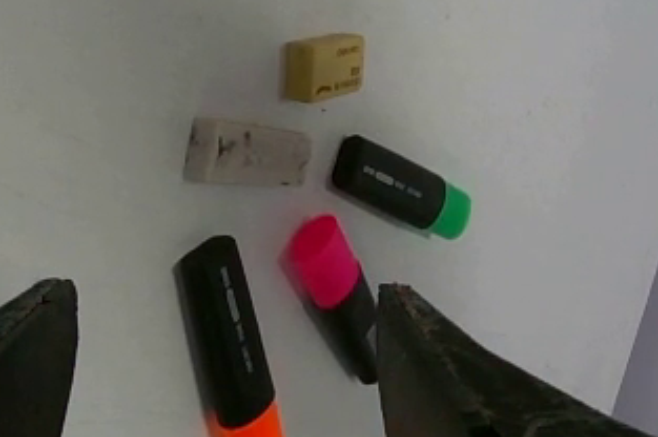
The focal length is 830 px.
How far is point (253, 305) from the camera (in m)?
0.33
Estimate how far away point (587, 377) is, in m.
0.71
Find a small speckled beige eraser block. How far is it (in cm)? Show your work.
Position in the image: (230, 152)
Edges: (245, 183), (251, 124)
Span in the image = sqrt((251 - 245)^2 + (183 - 124)^2) = 59 px
Real span: about 2.0 cm
Distance = focal length * real span / span in the image = 830 * 2.0 / 59 = 28.1 cm
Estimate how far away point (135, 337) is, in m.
0.28
